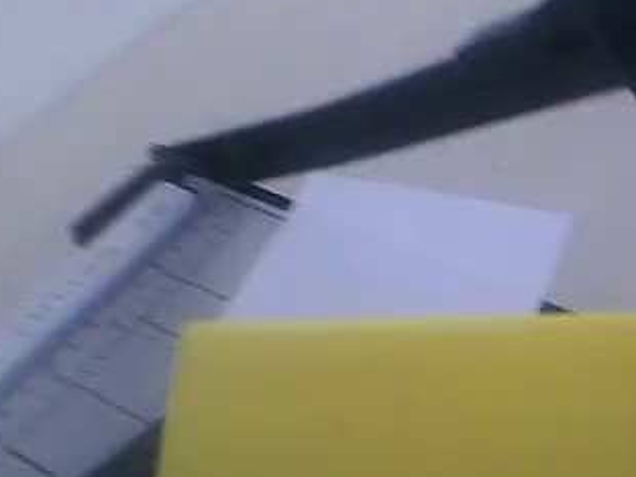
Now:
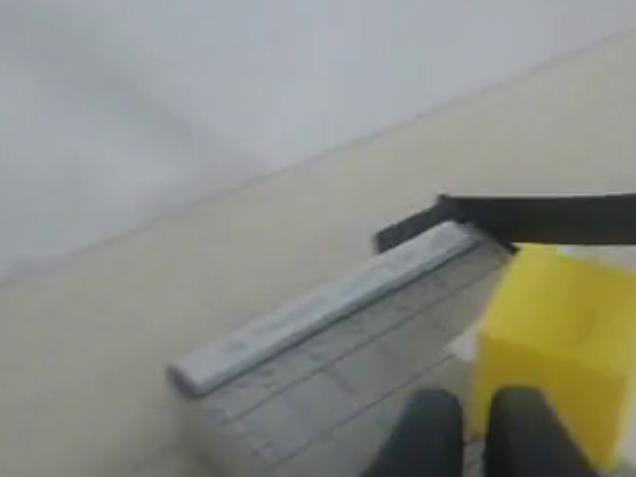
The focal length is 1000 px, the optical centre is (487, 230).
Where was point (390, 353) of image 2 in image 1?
[104, 398]
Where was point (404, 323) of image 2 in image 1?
[118, 346]
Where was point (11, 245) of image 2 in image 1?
out of view
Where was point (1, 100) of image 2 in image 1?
out of view
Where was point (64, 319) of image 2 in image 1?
out of view
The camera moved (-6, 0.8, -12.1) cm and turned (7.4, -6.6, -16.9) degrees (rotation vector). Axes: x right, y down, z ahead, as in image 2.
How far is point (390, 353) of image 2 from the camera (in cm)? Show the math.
Same point in image 1: (104, 398)
Lens distortion: small
Corrected for the turn = (104, 398) rotated by (-7.4, 6.6, 16.9) degrees = (173, 422)
Disparity in x = 173 - 390 = -217 px
Pixels from centre = 173 - 487 = -314 px
Depth = (focal length · move right - pixels from centre · move ahead) / disparity = (1000 · (-6) - (-314) · (-12.1)) / (-217) = (-6000 - 3799.4) / (-217) = -9799.4 / (-217) = 45.2 cm
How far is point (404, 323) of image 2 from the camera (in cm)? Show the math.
Same point in image 1: (118, 346)
Lens distortion: small
Corrected for the turn = (118, 346) rotated by (-7.4, 6.6, 16.9) degrees = (202, 376)
Disparity in x = 202 - 404 = -202 px
Pixels from centre = 202 - 487 = -285 px
Depth = (focal length · move right - pixels from centre · move ahead) / disparity = (1000 · (-6) - (-285) · (-12.1)) / (-202) = (-6000 - 3448.5) / (-202) = -9448.5 / (-202) = 46.8 cm
